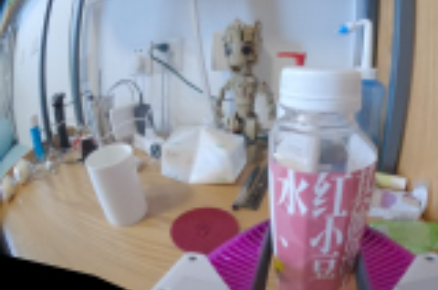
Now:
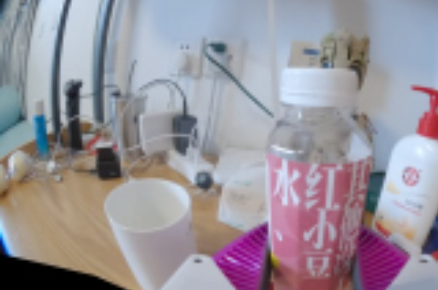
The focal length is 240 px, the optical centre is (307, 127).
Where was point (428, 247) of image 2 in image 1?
hidden
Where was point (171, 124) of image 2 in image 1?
[132, 113]
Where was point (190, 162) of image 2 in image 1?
[148, 140]
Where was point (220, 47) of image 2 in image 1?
[163, 47]
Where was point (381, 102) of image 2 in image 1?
hidden
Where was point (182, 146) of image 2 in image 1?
[141, 128]
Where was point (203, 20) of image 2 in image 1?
[150, 27]
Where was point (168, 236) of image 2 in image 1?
[117, 171]
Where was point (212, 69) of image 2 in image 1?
[159, 66]
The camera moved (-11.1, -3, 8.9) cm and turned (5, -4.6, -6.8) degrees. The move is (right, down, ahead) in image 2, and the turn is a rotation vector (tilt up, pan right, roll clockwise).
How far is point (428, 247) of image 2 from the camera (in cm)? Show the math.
Same point in image 1: hidden, so can't triangulate
Depth by eye ≈ 23.8 cm
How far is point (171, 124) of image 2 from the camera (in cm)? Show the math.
Same point in image 1: (132, 113)
Lens distortion: too large to triangulate
Depth by eye ≈ 37.7 cm
